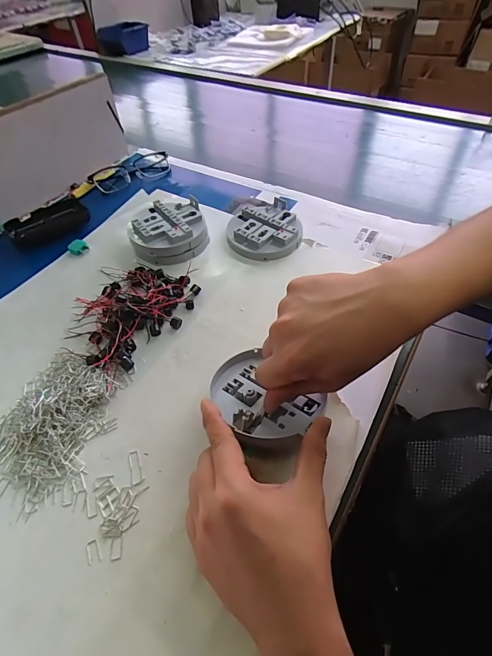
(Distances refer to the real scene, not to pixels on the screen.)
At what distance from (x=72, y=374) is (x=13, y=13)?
208.8cm

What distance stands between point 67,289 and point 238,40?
3.827 feet

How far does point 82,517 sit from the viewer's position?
0.28m

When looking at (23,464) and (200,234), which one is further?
(200,234)

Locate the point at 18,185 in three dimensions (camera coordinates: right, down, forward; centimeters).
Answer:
(-35.0, -21.8, 53.6)

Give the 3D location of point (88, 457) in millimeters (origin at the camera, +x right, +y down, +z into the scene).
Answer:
(-138, 114, 307)

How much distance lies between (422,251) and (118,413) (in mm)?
300

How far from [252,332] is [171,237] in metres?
0.17

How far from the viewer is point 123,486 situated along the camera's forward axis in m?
0.29

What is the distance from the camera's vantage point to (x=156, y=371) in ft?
1.19

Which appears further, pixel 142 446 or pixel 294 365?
pixel 142 446

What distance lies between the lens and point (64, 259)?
1.560 feet

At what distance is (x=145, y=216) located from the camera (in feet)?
1.57

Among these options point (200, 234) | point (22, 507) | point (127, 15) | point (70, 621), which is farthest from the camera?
point (127, 15)

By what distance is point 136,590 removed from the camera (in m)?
0.25

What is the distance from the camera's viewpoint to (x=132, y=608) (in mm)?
243

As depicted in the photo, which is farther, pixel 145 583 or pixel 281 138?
pixel 281 138

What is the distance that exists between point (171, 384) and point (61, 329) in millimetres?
157

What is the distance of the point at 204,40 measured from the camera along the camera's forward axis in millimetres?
1151

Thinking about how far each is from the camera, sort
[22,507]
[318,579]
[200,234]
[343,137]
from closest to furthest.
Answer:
[318,579]
[22,507]
[200,234]
[343,137]

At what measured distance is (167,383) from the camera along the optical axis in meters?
0.35

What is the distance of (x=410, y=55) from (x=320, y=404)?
255.4cm

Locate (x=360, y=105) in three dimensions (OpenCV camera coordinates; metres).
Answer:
(0.261, -0.504, 0.794)
